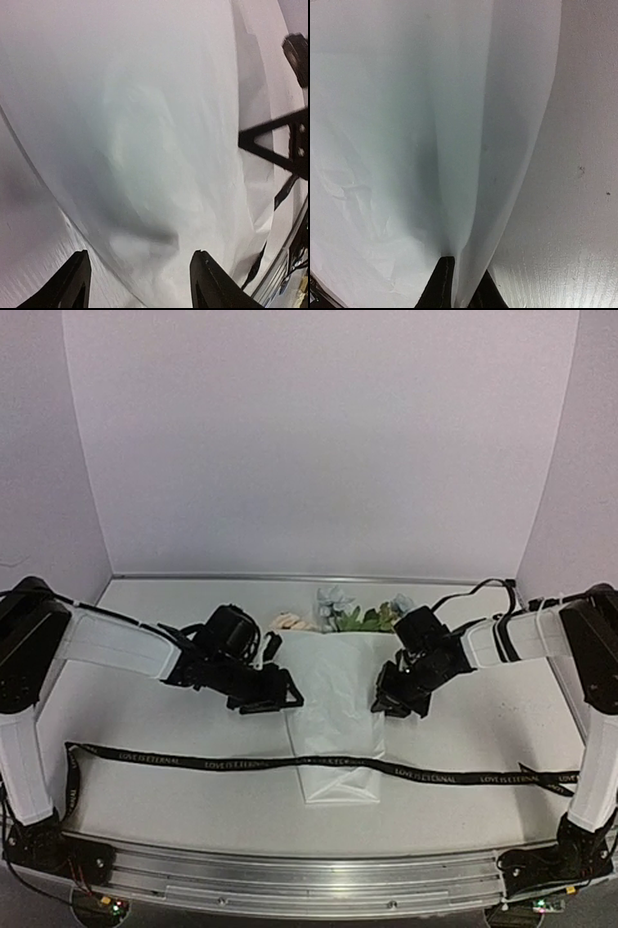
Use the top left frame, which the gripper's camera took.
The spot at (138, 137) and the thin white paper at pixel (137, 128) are 0.6cm apart.
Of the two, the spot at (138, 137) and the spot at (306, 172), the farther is the spot at (306, 172).
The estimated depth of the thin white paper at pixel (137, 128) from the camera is 14.1cm.
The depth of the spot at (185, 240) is 17.3cm.
